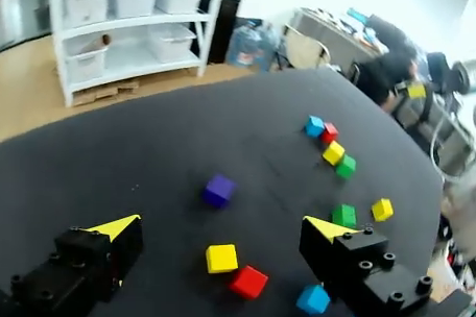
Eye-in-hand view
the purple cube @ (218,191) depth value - 285 mm
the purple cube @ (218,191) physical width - 35 mm
